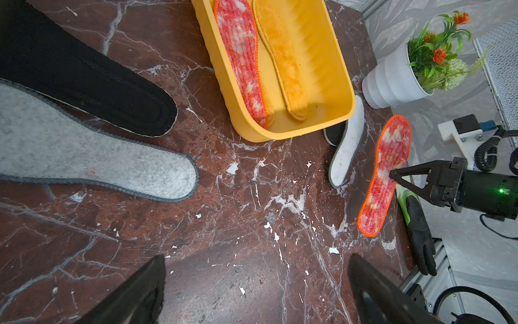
Prompt: Is the gap between the fingertips and the grey felt insole at (53,150) smaller than 10 cm?
Response: No.

Prompt: In the gripper's own coordinates, how far up or down is the black insole at (47,61) from its approach axis? Reply in plain English.
Response: Seen from the wrist camera, the black insole at (47,61) sits off the gripper axis vertically, at 8.9 cm up.

Prompt: i need the depth for the black insole at (47,61)
Reply in plain English.
Response: The black insole at (47,61) appears at a camera distance of 18.7 cm.

Prompt: sideways offset the black insole at (47,61) vs gripper
Reply in plain English.
Response: The lateral offset of the black insole at (47,61) from the gripper fingertips is 21.7 cm to the left.

